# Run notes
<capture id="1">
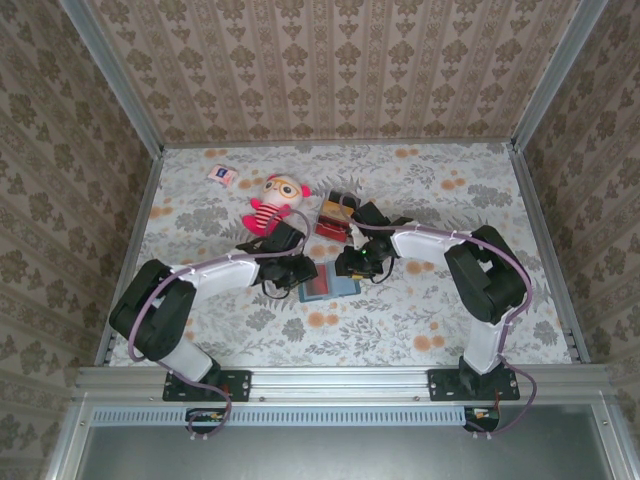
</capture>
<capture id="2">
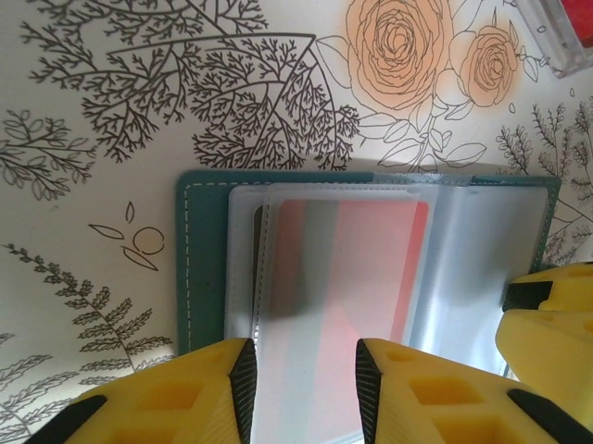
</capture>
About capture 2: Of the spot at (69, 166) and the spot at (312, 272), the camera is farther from the spot at (312, 272).
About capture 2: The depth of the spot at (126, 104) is 8.0 cm.
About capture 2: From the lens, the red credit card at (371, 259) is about 11.2 cm away.
